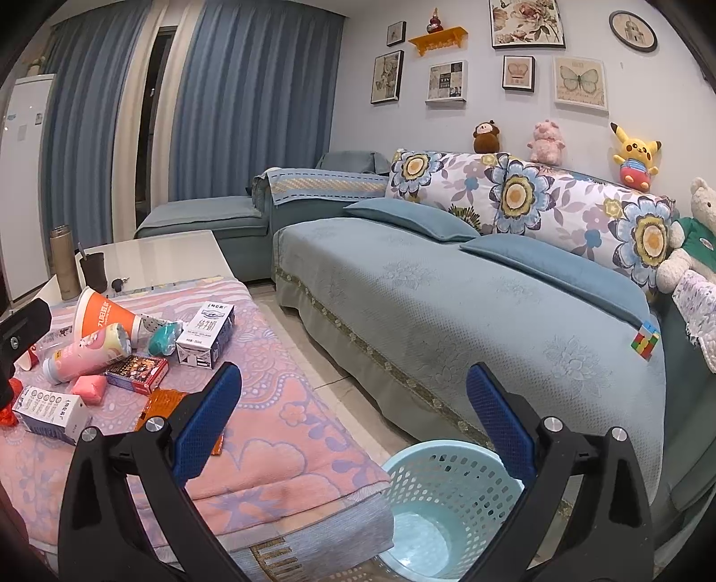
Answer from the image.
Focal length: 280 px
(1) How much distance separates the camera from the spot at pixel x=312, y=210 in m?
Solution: 1.3 m.
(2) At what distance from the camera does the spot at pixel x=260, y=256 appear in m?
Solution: 1.4 m.
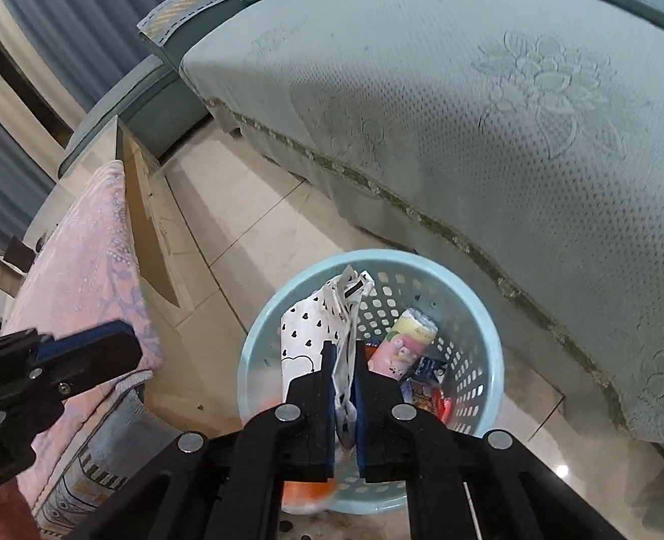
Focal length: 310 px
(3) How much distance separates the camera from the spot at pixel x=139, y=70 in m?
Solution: 1.2 m.
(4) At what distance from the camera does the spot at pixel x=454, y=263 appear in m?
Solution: 0.4 m.
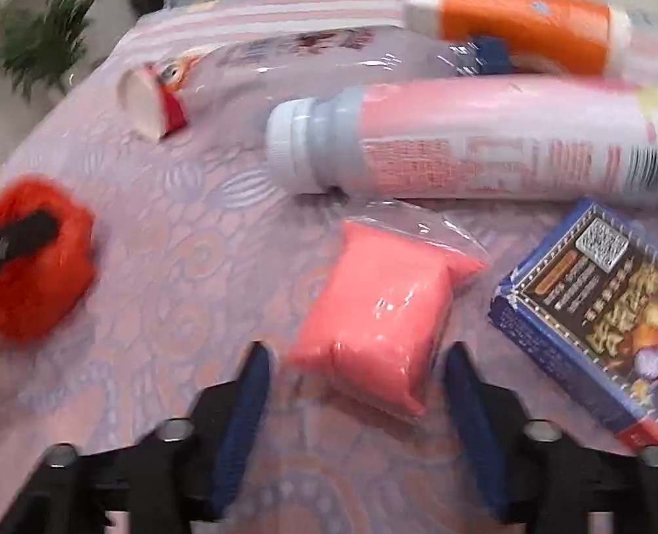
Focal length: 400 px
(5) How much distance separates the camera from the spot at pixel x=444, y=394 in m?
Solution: 0.1 m.
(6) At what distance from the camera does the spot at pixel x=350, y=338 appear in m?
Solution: 0.1 m.
